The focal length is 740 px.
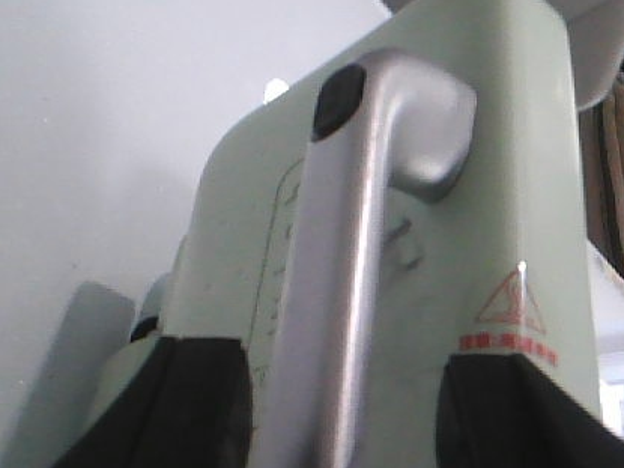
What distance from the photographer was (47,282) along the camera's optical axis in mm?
342

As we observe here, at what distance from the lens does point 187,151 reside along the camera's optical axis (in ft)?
1.411

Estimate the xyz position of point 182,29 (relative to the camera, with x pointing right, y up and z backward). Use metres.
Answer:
(-0.078, 0.124, -0.455)

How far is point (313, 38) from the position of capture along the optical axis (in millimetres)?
564

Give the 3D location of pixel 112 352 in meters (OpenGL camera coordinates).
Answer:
(-0.094, -0.056, -0.358)

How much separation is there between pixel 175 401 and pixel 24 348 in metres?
0.252

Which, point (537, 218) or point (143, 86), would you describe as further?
point (143, 86)

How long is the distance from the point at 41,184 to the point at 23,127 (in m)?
0.028

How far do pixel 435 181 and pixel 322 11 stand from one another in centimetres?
43.5

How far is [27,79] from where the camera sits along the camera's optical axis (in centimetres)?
36.2

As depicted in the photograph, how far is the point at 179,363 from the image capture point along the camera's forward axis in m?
0.107

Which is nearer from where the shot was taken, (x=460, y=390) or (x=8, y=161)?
(x=460, y=390)

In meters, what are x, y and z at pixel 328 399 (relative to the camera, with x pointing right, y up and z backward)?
(0.003, -0.030, -0.133)

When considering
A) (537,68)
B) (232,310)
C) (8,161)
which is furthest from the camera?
(8,161)

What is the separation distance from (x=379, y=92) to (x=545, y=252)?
0.176ft

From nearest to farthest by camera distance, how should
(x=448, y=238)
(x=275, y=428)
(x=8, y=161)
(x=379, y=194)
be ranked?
(x=275, y=428), (x=379, y=194), (x=448, y=238), (x=8, y=161)

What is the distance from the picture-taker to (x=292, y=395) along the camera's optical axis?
135 mm

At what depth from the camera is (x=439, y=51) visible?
0.718 ft

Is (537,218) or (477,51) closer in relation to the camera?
(537,218)

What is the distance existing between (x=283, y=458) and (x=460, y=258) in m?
0.067

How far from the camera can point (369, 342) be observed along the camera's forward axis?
14.3 cm

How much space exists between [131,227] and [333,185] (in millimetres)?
249

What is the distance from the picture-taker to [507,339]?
0.509 feet
